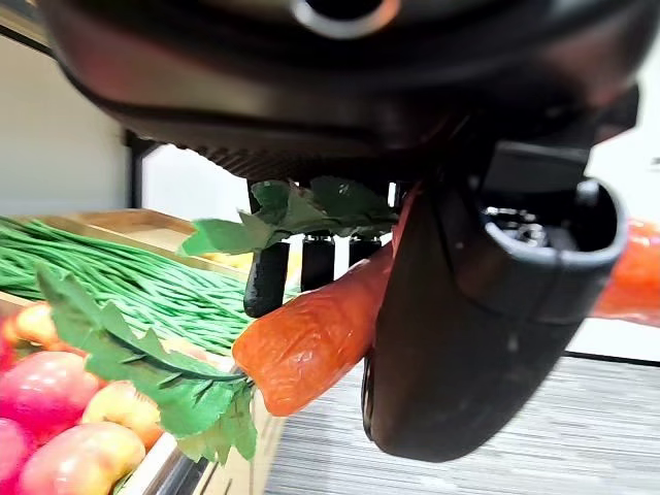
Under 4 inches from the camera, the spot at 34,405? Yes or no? no
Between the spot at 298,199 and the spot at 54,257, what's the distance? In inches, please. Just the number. 24.3
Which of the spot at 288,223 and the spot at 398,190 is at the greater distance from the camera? spot at 288,223
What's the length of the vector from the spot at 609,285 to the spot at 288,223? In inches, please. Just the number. 4.1
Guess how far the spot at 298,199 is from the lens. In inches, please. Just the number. 4.2
